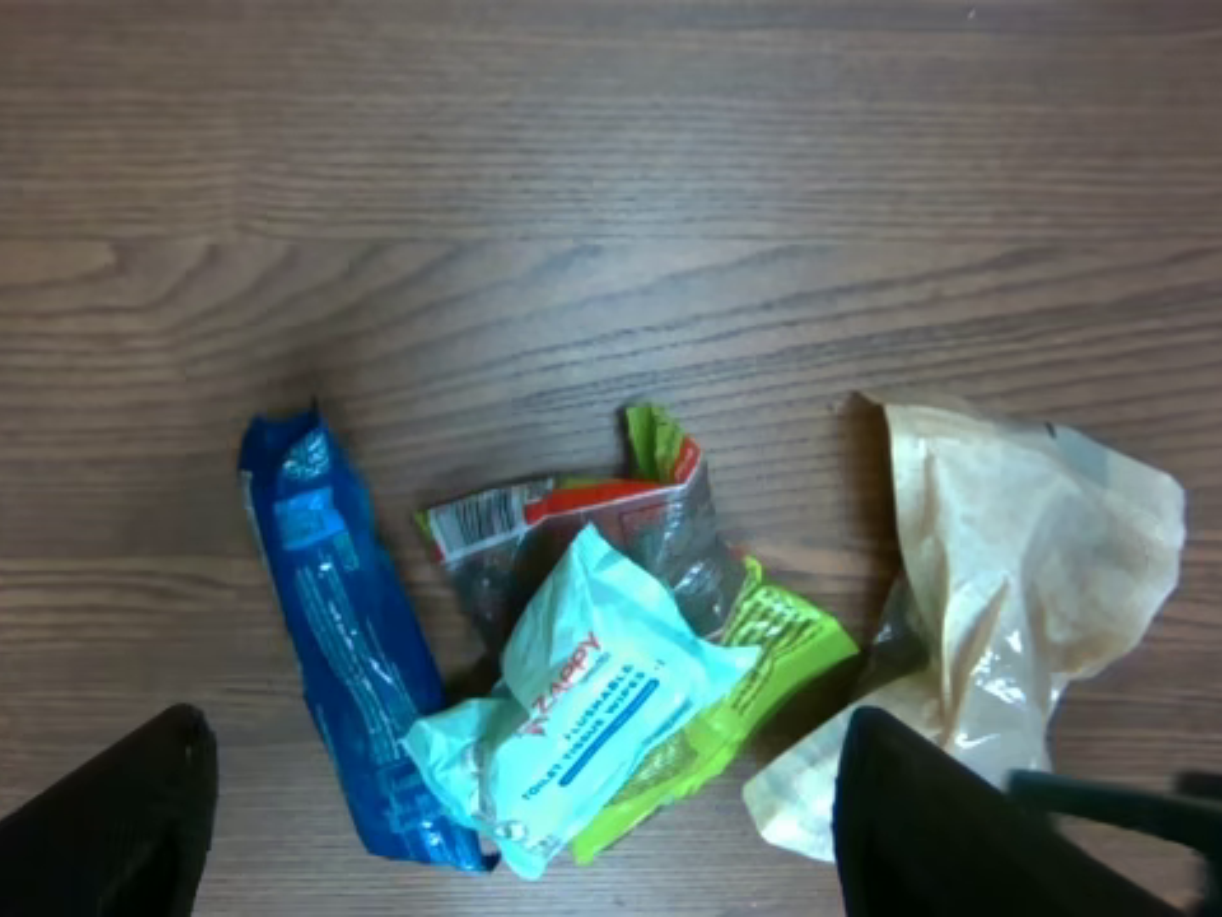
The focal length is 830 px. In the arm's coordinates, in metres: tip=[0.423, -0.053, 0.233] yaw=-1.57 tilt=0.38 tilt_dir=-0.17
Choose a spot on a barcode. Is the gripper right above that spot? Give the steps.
Barcode: at (474, 523)
Where the gripper would land: (472, 499)
Offset right in the picture ≈ 0.001 m
Offset up in the picture ≈ -0.009 m
Picture right, in the arm's axes = (cos(yaw), sin(yaw)) = (cos(-1.57), sin(-1.57)) = (0.001, -1.000)
Picture up, in the arm's axes = (-sin(yaw), cos(yaw)) = (1.000, 0.001)
Move = offset right × picture right + offset up × picture up = 0.001 × (0.001, -1.000) + (-0.009) × (1.000, 0.001) = (-0.009, -0.001) m
Target = tip + move = (0.423, -0.053) + (-0.009, -0.001) = (0.414, -0.054) m
Distance to move = √((-0.009)² + (-0.001)²) = 0.009 m
Lined up (within 0.02 m)? 0.009 < 0.02, so yes
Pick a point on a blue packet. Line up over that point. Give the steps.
Blue packet: at (372, 686)
Where the gripper would land: (472, 499)
Offset right in the picture ≈ -0.036 m
Offset up in the picture ≈ -0.067 m
Picture right, in the arm's axes = (cos(yaw), sin(yaw)) = (cos(-1.57), sin(-1.57)) = (0.001, -1.000)
Picture up, in the arm's axes = (-sin(yaw), cos(yaw)) = (1.000, 0.001)
Move = offset right × picture right + offset up × picture up = -0.036 × (0.001, -1.000) + (-0.067) × (1.000, 0.001) = (-0.067, 0.036) m
Target = tip + move = (0.423, -0.053) + (-0.067, 0.036) = (0.356, -0.017) m
Distance to move = √((-0.067)² + 0.036²) = 0.076 m
Already lined up (within 0.02 m)? 0.076 ≥ 0.02, so no
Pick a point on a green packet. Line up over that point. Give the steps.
Green packet: at (775, 622)
Where the gripper would land: (472, 499)
Offset right in the picture ≈ 0.121 m
Offset up in the picture ≈ -0.049 m
Picture right, in the arm's axes = (cos(yaw), sin(yaw)) = (cos(-1.57), sin(-1.57)) = (0.001, -1.000)
Picture up, in the arm's axes = (-sin(yaw), cos(yaw)) = (1.000, 0.001)
Move = offset right × picture right + offset up × picture up = 0.121 × (0.001, -1.000) + (-0.049) × (1.000, 0.001) = (-0.049, -0.121) m
Target = tip + move = (0.423, -0.053) + (-0.049, -0.121) = (0.374, -0.174) m
Distance to move = √((-0.049)² + (-0.121)²) = 0.131 m
Already lined up (within 0.02 m)? 0.131 ≥ 0.02, so no
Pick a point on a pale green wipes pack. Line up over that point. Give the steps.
Pale green wipes pack: at (530, 752)
Where the gripper would land: (472, 499)
Offset right in the picture ≈ 0.019 m
Offset up in the picture ≈ -0.078 m
Picture right, in the arm's axes = (cos(yaw), sin(yaw)) = (cos(-1.57), sin(-1.57)) = (0.001, -1.000)
Picture up, in the arm's axes = (-sin(yaw), cos(yaw)) = (1.000, 0.001)
Move = offset right × picture right + offset up × picture up = 0.019 × (0.001, -1.000) + (-0.078) × (1.000, 0.001) = (-0.078, -0.019) m
Target = tip + move = (0.423, -0.053) + (-0.078, -0.019) = (0.345, -0.072) m
Distance to move = √((-0.078)² + (-0.019)²) = 0.080 m
Already lined up (within 0.02 m)? 0.080 ≥ 0.02, so no
